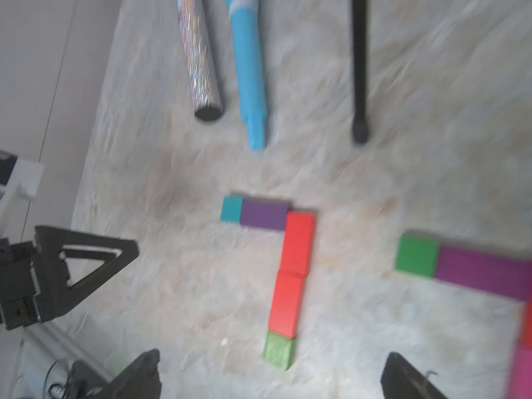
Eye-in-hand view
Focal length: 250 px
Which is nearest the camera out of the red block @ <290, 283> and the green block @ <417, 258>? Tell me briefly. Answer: the green block
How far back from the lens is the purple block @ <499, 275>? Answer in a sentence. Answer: It's about 19.0 centimetres away.
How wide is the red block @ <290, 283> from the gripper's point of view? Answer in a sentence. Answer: It measures about 3.0 centimetres.
